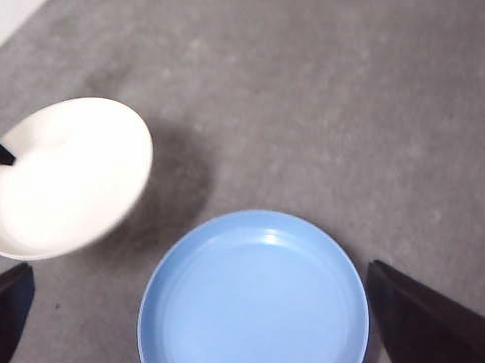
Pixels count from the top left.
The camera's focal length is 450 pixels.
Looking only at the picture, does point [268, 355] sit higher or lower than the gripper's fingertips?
In the picture, point [268, 355] appears lower than the gripper's fingertips.
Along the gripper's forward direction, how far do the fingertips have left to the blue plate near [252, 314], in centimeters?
Approx. 22.9 centimeters.
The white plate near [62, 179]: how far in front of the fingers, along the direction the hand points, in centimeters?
Estimated 35.2 centimeters.
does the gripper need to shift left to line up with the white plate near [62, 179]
Yes
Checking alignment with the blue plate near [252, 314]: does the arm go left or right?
The blue plate near [252, 314]? right.
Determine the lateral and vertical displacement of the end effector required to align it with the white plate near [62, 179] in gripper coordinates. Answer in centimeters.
The gripper should go 15.0 centimeters to the left and 12.0 centimeters down.
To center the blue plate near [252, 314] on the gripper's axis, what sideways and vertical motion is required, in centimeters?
The sideways and vertical offset from the gripper's axis to the blue plate near [252, 314] is 4.7 centimeters to the right and 19.9 centimeters down.
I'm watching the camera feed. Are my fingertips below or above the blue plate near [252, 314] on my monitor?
The fingertips appear above the blue plate near [252, 314] in the image.
